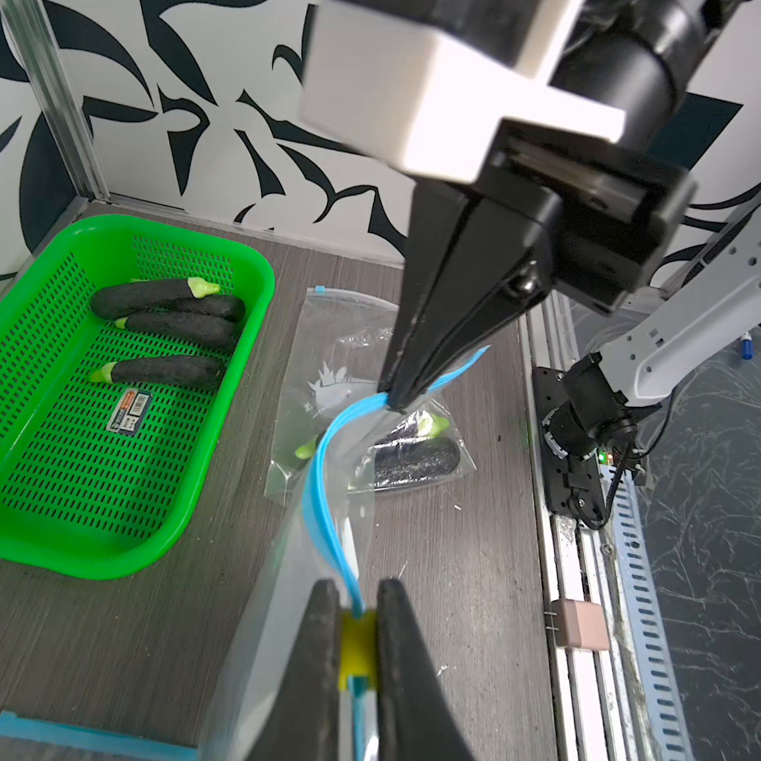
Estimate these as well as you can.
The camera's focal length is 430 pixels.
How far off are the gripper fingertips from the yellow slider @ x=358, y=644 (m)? 0.013m
